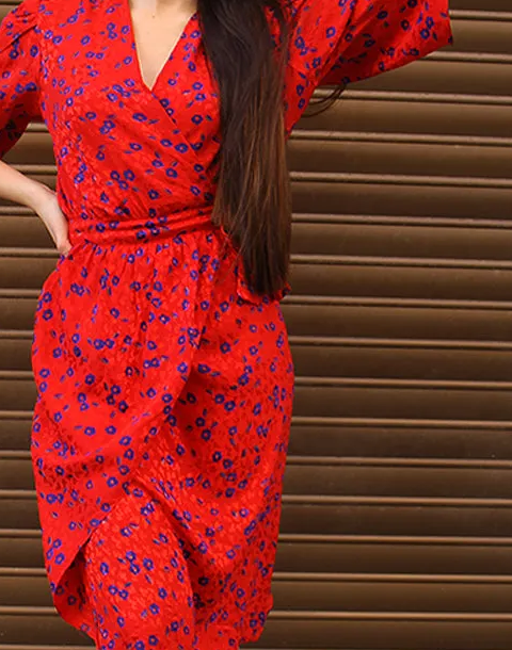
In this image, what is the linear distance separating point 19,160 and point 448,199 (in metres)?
1.10

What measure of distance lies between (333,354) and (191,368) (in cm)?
104

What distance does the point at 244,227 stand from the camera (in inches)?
90.7

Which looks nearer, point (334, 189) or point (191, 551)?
point (191, 551)

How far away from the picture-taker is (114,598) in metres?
2.26

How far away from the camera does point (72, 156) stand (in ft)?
7.82

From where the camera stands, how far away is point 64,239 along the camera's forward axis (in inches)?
96.2

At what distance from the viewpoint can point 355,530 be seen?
3.35 meters

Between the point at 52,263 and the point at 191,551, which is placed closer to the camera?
the point at 191,551

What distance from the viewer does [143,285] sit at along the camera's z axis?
2.34 m

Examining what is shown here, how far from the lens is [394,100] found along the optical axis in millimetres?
3303

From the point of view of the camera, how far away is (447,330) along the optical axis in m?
3.34

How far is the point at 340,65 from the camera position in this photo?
248cm

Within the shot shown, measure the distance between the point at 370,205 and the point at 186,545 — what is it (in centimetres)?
126

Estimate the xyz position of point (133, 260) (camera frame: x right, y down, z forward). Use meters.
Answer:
(-0.22, -0.12, 2.35)

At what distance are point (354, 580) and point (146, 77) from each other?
1.59 metres

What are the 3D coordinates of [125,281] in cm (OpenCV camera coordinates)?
(-24, -8, 234)

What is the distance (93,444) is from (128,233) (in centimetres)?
39

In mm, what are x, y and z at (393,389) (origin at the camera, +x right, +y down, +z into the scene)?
(358, 169, 3340)

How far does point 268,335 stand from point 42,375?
1.44ft

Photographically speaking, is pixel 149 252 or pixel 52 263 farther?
pixel 52 263
